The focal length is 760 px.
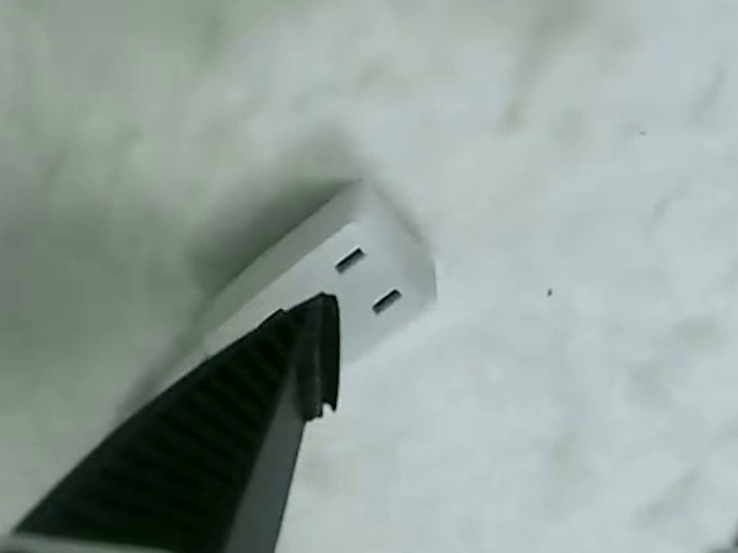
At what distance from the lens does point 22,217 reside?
17.6 cm

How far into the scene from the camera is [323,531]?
21.3 centimetres

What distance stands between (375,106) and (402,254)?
0.033 metres

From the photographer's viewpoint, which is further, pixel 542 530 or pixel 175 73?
pixel 542 530

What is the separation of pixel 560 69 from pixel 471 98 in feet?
0.065

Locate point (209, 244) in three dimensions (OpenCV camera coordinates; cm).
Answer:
(-3.7, -0.8, 17.8)

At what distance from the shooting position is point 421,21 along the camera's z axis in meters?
0.156

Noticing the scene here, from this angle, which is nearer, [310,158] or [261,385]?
[261,385]

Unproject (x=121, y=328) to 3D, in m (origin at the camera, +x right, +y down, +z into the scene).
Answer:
(-0.060, 0.013, 0.187)

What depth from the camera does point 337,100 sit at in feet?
0.537

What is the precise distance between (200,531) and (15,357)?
0.126 m

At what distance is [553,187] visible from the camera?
171 millimetres

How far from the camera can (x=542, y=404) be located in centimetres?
19.5

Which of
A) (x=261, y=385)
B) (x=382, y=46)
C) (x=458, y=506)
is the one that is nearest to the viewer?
(x=261, y=385)

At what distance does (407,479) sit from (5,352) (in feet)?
0.350

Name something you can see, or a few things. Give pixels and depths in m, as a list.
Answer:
- white outlet socket (355, 268): 0.162 m

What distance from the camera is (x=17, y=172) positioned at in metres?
0.171

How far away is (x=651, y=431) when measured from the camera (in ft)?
0.650
